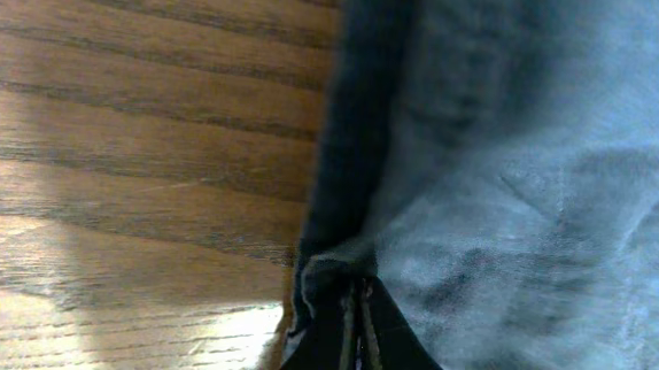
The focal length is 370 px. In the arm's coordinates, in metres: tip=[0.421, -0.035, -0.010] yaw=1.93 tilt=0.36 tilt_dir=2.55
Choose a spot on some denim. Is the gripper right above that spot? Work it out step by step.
Denim: pixel (519, 191)
Where the gripper would land: (353, 293)
Error right in the picture ≈ 0.046 m
Error up in the picture ≈ 0.025 m
Picture right, in the arm's axes = (cos(yaw), sin(yaw)) = (cos(1.93), sin(1.93)) = (-0.352, 0.936)
Picture up, in the arm's axes = (-sin(yaw), cos(yaw)) = (-0.936, -0.352)
Move = error right × picture right + error up × picture up = 0.046 × (-0.352, 0.936) + 0.025 × (-0.936, -0.352) = (-0.040, 0.034) m
Target = tip + move = (0.421, -0.035) + (-0.040, 0.034) = (0.381, -0.001) m
Distance to move = √((-0.040)² + 0.034²) = 0.052 m
Lined up (within 0.02 m)? 0.052 ≥ 0.02, so no
